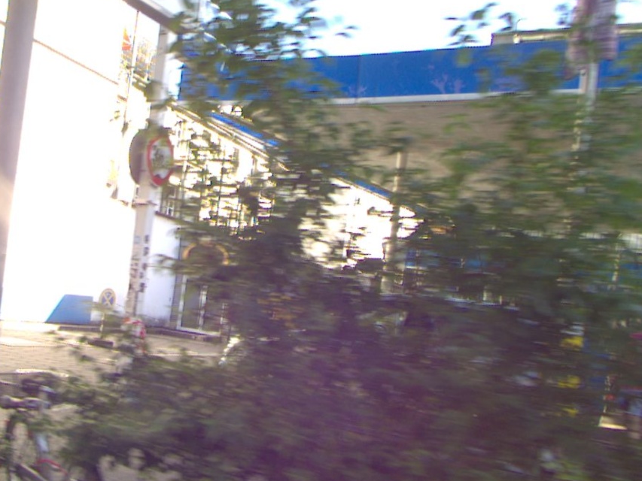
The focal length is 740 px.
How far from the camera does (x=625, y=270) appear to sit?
10.0 feet

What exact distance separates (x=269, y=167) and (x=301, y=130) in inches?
7.7

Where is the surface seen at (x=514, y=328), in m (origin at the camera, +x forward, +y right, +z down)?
(2.86, 0.68, 0.31)

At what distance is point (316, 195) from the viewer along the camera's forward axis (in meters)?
3.47

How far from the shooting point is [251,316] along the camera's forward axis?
103 inches

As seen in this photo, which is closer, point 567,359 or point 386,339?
point 567,359

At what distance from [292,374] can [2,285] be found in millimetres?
2093

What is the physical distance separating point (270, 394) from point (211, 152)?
1059 mm

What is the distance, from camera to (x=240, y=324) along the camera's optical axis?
2946mm

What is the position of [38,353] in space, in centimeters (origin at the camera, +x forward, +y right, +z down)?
(1376, -551, 210)

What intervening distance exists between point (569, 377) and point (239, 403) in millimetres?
1177

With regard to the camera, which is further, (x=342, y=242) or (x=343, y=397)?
(x=342, y=242)

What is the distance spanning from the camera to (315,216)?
3164 millimetres

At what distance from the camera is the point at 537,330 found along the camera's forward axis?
2921 millimetres

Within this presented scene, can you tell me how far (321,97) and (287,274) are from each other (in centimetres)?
65

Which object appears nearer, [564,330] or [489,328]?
[564,330]

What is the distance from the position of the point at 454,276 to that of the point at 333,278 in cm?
68

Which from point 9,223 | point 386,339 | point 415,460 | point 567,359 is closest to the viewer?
point 567,359

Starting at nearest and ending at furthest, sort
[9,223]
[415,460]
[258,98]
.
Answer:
[258,98] < [9,223] < [415,460]

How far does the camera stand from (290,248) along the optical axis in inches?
116

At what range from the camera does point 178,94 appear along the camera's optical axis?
3.30m

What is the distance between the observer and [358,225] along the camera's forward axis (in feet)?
10.2

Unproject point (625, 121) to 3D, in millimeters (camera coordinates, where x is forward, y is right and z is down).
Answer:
(3145, 1127, -425)
